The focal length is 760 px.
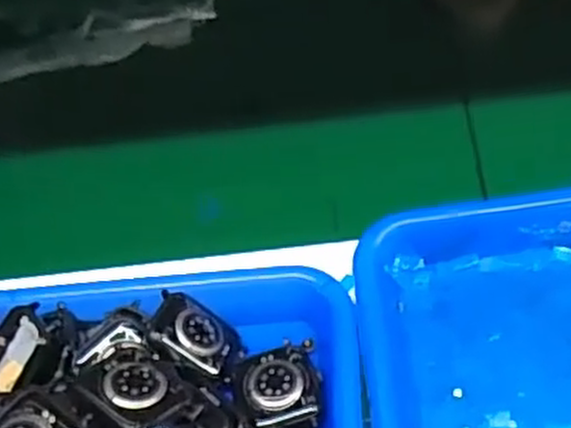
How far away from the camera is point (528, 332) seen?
355 millimetres

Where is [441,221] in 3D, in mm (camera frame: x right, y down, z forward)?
(82, 5, 387)

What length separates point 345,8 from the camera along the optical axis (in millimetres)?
1103

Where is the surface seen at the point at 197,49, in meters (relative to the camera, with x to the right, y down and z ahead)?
(-0.114, -0.224, 1.121)

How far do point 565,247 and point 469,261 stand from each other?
50mm

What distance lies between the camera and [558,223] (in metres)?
0.386

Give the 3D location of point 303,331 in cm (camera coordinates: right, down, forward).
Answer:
(1.1, 5.9, 37.5)

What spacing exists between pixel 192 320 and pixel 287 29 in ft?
2.698

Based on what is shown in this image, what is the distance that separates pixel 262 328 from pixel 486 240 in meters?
0.124

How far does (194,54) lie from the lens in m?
1.124

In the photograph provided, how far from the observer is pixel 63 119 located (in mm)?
1090

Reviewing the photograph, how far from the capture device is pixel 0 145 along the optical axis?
1058 mm

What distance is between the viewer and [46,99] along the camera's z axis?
1.073 metres

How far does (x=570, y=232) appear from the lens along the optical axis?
0.384 meters

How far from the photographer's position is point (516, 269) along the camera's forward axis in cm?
38.1
